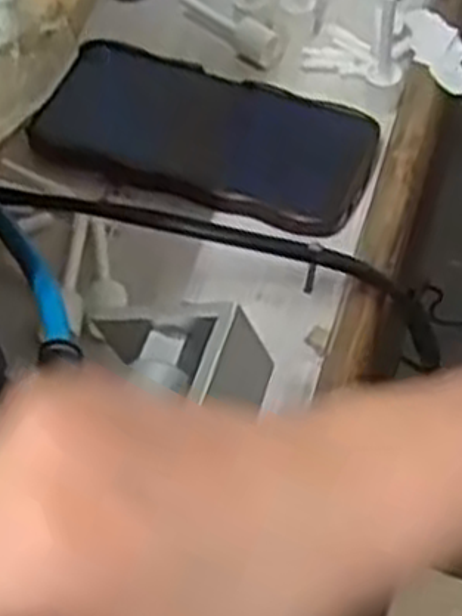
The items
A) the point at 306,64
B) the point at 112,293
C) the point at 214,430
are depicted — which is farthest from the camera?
the point at 306,64

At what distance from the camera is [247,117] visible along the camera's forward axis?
0.555m

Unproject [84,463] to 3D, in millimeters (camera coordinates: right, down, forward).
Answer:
(-28, 30, 198)

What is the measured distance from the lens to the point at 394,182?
0.532m

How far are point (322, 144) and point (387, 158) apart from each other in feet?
0.112

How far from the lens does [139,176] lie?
1.784 feet

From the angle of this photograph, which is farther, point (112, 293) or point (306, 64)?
point (306, 64)

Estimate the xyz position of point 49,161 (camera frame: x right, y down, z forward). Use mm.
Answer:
(-90, -71, 550)

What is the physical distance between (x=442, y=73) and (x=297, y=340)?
196 mm

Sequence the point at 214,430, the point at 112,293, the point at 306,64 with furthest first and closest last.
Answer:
the point at 306,64
the point at 112,293
the point at 214,430

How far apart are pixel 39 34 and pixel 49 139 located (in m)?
0.193

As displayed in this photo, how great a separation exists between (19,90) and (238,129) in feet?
0.717

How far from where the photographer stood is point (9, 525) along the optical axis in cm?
18.9

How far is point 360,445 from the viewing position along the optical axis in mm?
231

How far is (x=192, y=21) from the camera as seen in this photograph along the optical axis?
2.018ft

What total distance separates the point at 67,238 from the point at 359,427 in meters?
0.289

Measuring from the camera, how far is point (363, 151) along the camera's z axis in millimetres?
543

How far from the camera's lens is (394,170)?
537 millimetres

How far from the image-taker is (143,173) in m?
0.543

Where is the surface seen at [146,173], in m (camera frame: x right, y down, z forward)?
(-0.041, -0.065, 0.543)
